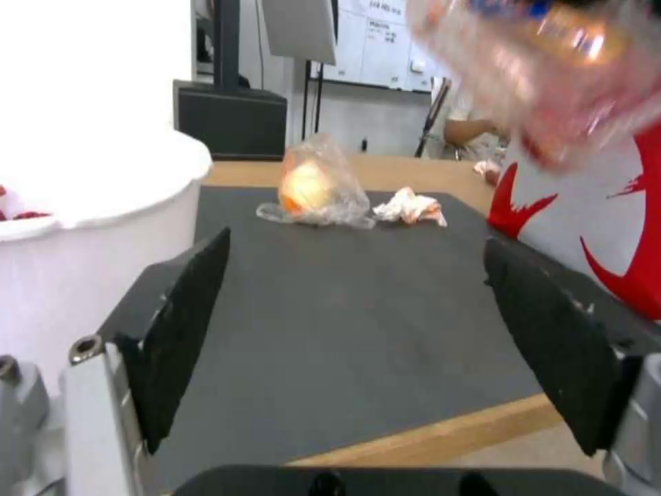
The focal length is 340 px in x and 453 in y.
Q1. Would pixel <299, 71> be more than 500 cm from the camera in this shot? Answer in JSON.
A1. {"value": false}

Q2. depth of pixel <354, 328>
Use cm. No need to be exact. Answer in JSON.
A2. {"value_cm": 29}

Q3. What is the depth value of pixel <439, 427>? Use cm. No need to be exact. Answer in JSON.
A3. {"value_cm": 22}

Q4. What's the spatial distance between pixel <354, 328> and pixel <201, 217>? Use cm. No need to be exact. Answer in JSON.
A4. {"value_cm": 24}

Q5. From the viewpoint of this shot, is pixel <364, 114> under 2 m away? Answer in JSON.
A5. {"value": false}

